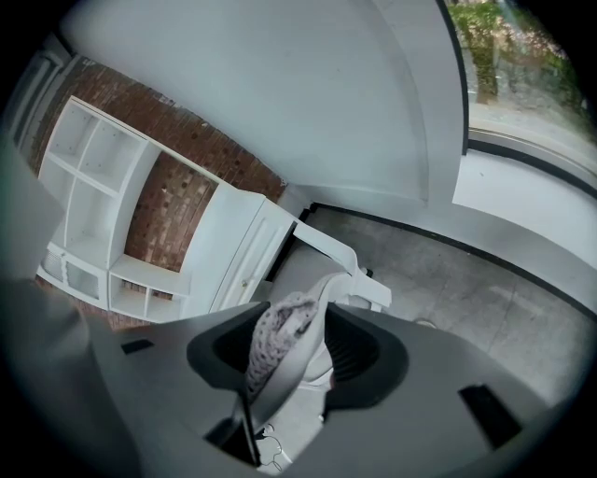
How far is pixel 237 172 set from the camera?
0.921 m

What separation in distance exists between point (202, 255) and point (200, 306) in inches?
12.11

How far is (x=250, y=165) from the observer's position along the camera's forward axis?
95.7 centimetres

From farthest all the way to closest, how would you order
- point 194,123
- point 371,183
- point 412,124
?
point 194,123 → point 371,183 → point 412,124

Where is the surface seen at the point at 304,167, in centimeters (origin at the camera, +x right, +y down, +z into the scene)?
(2.8, -39.3, 75.7)

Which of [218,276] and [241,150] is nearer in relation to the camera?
[218,276]

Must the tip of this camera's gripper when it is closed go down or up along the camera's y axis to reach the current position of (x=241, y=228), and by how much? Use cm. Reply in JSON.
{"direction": "up", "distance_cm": 8.0}

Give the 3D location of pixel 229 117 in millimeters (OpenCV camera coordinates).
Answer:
(-360, -617, 556)

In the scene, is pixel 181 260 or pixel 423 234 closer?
pixel 423 234

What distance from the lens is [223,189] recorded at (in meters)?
0.797

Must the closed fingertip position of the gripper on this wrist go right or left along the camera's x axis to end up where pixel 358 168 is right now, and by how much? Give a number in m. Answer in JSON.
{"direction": "right", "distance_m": 0.246}

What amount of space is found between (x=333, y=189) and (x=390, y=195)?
355 millimetres

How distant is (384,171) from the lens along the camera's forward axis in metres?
0.441

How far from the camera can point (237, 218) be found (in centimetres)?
50.3

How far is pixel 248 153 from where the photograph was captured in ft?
3.004

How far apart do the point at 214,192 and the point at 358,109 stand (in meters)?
0.955

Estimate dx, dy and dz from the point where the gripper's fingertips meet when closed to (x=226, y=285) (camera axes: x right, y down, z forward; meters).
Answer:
(-0.253, 0.119, 0.347)

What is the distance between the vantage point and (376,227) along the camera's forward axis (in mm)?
874

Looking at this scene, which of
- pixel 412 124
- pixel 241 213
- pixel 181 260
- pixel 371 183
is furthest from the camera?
pixel 181 260

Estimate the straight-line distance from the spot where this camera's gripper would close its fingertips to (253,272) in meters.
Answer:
0.437

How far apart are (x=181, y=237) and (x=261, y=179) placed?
0.733 meters

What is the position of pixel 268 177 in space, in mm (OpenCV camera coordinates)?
(-253, -471, 1071)

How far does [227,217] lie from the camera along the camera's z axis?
1.985 ft

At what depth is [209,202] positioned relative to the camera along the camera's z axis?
81.4cm

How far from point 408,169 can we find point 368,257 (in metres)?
0.603

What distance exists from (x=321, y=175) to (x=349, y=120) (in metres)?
0.428

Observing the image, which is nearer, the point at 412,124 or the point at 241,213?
the point at 412,124
